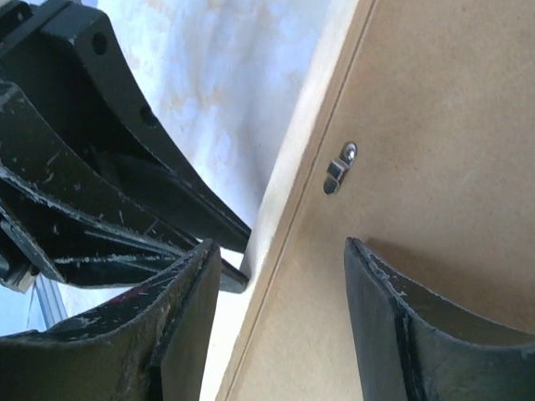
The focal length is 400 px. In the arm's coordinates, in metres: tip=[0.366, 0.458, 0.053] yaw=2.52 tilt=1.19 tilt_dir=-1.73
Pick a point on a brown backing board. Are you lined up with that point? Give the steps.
Brown backing board: pixel (510, 110)
Going straight down, the gripper lands at: (324, 246)
Gap right in the image ≈ 0.074 m
Gap up in the image ≈ 0.039 m
Image right, in the arm's axes = (cos(yaw), sin(yaw)) = (cos(2.52), sin(2.52)) = (-0.813, 0.582)
Image up, in the arm's axes = (-sin(yaw), cos(yaw)) = (-0.582, -0.813)
Move = gap right × image right + gap up × image up = 0.074 × (-0.813, 0.582) + 0.039 × (-0.582, -0.813) = (-0.083, 0.011) m
New position = tip + move = (0.366, 0.458) + (-0.083, 0.011) = (0.283, 0.469) m
Distance to move = √((-0.083)² + 0.011²) = 0.084 m
Lined up (within 0.02 m)? 0.084 ≥ 0.02, so no
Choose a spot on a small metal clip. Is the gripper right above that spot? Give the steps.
Small metal clip: pixel (340, 165)
Going straight down, the gripper lands at: (324, 246)
Gap right in the image ≈ 0.012 m
Gap up in the image ≈ 0.031 m
Image right, in the arm's axes = (cos(yaw), sin(yaw)) = (cos(2.52), sin(2.52)) = (-0.813, 0.582)
Image up, in the arm's axes = (-sin(yaw), cos(yaw)) = (-0.582, -0.813)
Move = gap right × image right + gap up × image up = 0.012 × (-0.813, 0.582) + 0.031 × (-0.582, -0.813) = (-0.028, -0.018) m
New position = tip + move = (0.366, 0.458) + (-0.028, -0.018) = (0.338, 0.440) m
Distance to move = √((-0.028)² + (-0.018)²) = 0.033 m
Lined up (within 0.02 m)? 0.033 ≥ 0.02, so no
